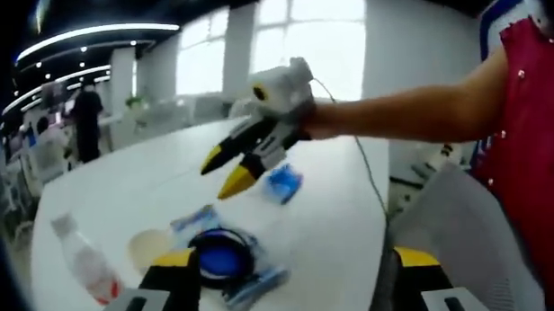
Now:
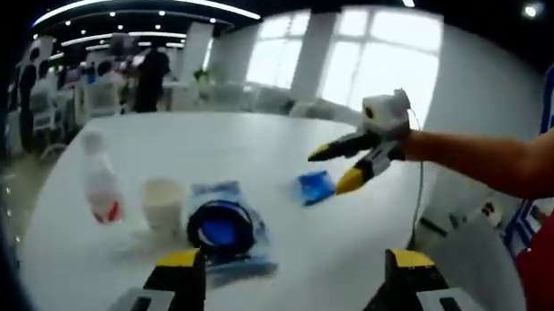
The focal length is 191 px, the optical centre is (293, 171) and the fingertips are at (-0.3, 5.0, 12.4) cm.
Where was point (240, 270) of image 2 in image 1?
[256, 291]
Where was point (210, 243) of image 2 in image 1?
[217, 276]
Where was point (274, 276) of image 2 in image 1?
[286, 285]
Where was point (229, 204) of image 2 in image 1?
[214, 231]
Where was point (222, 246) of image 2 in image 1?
[229, 275]
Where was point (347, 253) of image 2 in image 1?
[338, 237]
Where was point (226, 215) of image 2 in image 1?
[217, 243]
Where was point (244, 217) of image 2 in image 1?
[234, 238]
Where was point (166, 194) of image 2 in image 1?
[156, 247]
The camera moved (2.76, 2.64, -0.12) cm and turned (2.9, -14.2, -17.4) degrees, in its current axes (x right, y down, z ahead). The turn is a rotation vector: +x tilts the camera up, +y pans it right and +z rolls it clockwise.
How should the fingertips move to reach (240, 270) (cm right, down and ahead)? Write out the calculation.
In image 1: (256, 291)
Lens distortion: too large to triangulate
Depth ≈ 22.5 cm
Right of the camera ≈ -7.1 cm
Down from the camera ≈ 13.3 cm
Offset = (right, down, depth) − fingertips = (-7.1, 13.3, 22.5) − (-0.3, 5.0, 12.4) = (-6.8, 8.3, 10.1) cm
Would the fingertips close on that exact spot? no
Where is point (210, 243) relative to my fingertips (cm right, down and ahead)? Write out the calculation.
In image 1: (217, 276)
Lens distortion: too large to triangulate
Depth ≈ 25.3 cm
Right of the camera ≈ -12.4 cm
Down from the camera ≈ 10.7 cm
Offset = (right, down, depth) − fingertips = (-12.4, 10.7, 25.3) − (-0.3, 5.0, 12.4) = (-12.1, 5.7, 12.9) cm
Would the fingertips close on that exact spot? no
